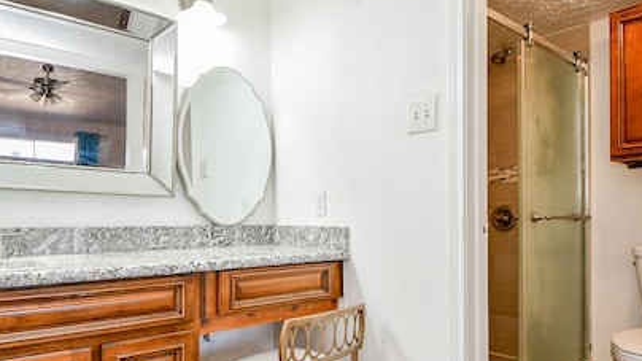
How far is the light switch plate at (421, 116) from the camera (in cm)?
161.5
